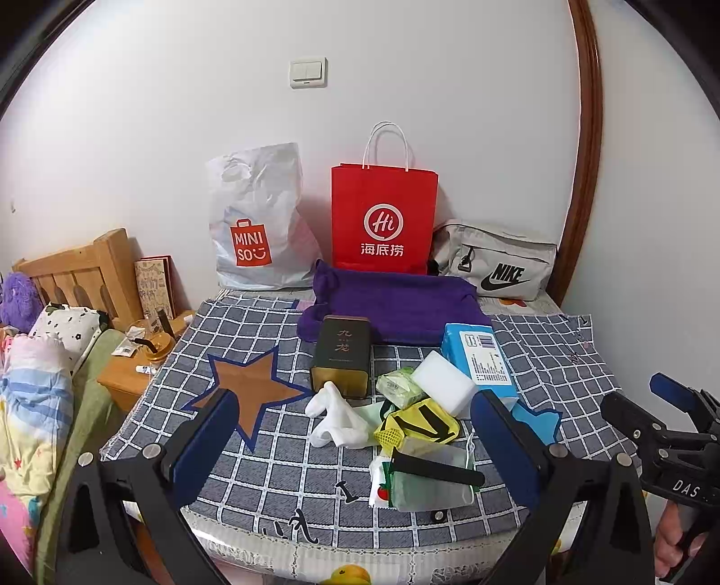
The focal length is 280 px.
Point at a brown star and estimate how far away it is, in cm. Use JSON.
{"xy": [253, 380], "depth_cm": 40.2}
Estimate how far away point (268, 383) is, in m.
0.401
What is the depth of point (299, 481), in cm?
27.8
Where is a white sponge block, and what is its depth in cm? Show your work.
Pixel: (443, 382)
Edge pixels: (432, 398), (458, 368)
Span in pixels = √((458 − 432)² + (398 − 368)²) = 40 px
Actual span ≈ 4.9 cm
Distance from the camera = focal length × actual span ÷ span in pixels = 280 × 4.9 ÷ 40 = 34.3 cm
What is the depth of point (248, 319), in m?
0.528
